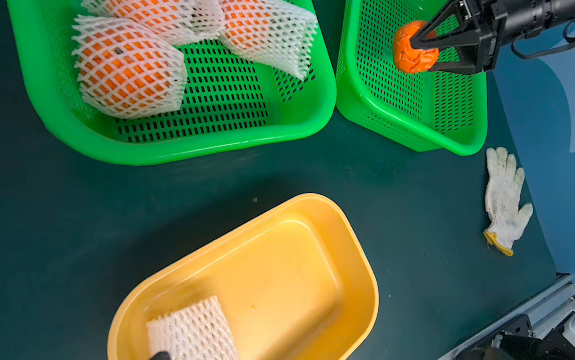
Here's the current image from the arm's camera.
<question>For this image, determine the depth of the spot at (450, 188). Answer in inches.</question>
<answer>20.2 in or so.</answer>
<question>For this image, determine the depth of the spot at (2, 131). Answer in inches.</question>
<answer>12.2 in or so.</answer>
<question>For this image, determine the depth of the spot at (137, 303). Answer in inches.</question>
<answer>11.3 in or so.</answer>
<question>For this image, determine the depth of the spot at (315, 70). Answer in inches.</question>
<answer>13.5 in or so.</answer>
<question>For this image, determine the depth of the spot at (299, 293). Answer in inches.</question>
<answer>14.7 in or so.</answer>
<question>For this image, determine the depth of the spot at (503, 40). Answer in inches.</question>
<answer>12.6 in or so.</answer>
